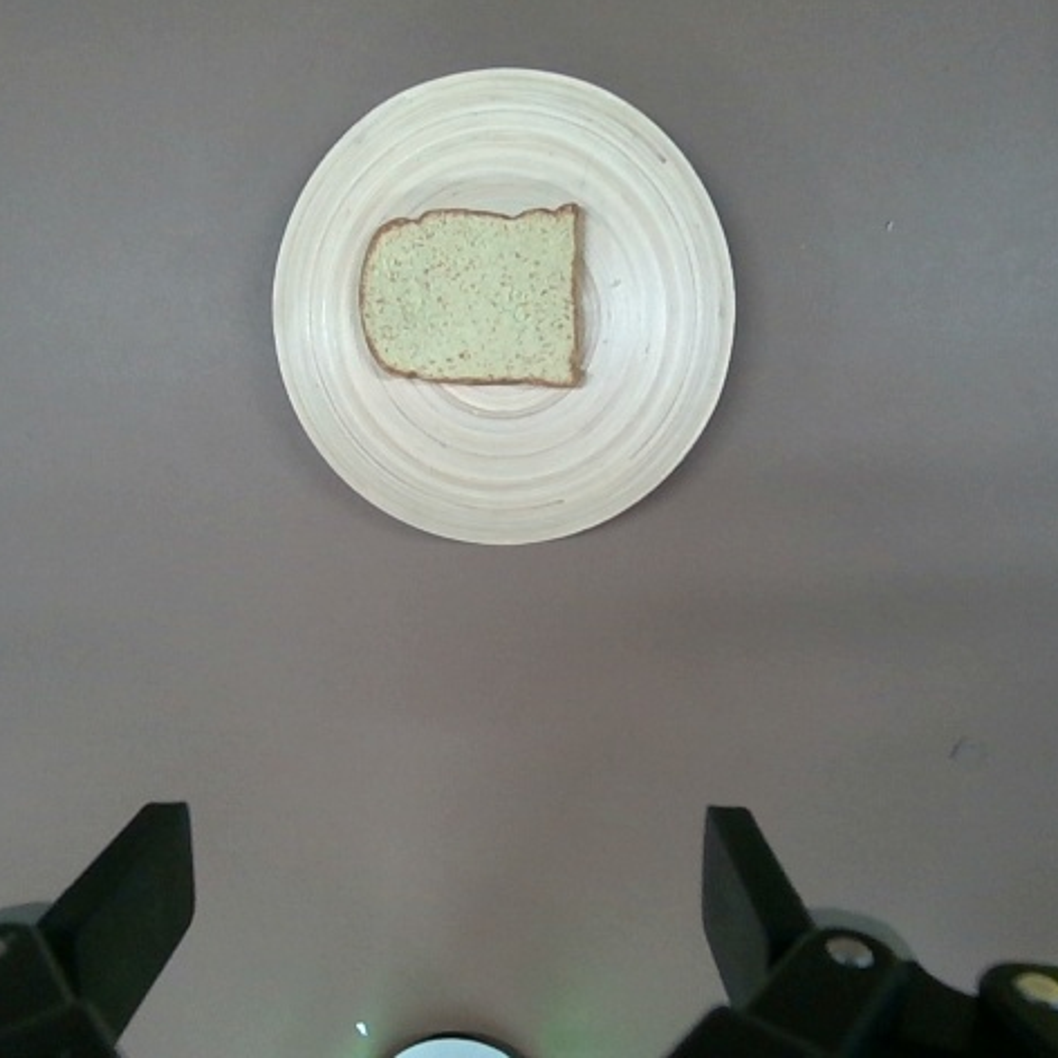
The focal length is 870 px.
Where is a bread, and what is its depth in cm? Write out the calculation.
Pixel: (467, 290)
Edges: (359, 300), (577, 295)
Size in the image = √((577 - 359)² + (300 - 295)²) = 218 px
Actual size ≈ 14.4 cm
Depth = focal length × actual size / size in the image = 870 × 14.4 / 218 = 57.5 cm
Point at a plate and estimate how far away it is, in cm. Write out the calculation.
Pixel: (507, 465)
Edges: (504, 70), (504, 543)
Size in the image = 543 - 70 = 473 px
Actual size ≈ 30.3 cm
Depth = focal length × actual size / size in the image = 870 × 30.3 / 473 = 55.7 cm
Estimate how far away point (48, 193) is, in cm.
60.3
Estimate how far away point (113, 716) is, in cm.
66.7
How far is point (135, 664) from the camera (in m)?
0.659
